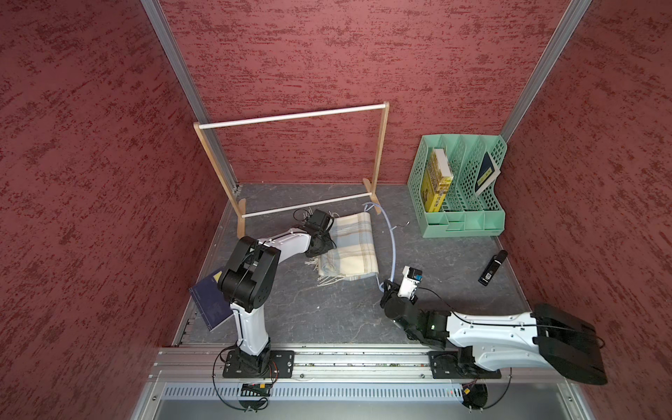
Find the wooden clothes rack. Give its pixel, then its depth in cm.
(243, 216), 108.7 cm
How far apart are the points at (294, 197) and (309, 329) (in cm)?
58.9
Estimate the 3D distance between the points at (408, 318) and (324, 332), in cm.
33.1
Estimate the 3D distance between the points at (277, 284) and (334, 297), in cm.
21.3
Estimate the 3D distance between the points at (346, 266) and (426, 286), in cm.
30.3
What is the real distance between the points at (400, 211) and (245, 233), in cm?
67.1
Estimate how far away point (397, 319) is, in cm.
61.1
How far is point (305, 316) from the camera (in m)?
0.85
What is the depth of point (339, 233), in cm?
101.3
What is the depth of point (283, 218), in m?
1.11
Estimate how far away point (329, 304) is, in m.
0.87
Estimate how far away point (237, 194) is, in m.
1.22
